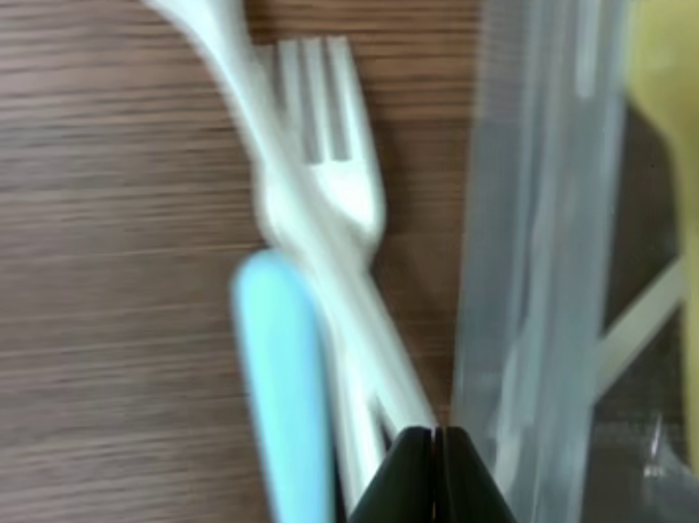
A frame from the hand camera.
Which of the spot at pixel column 274, row 134 and the spot at pixel column 123, row 516 is at the front, depth-wise?
=> The spot at pixel column 274, row 134.
How far is the spot at pixel column 583, row 231 from me, looking through this camera?
=> About 6.6 inches.
What distance is the spot at pixel column 329, row 203 from the camera at?
=> About 5.9 inches.
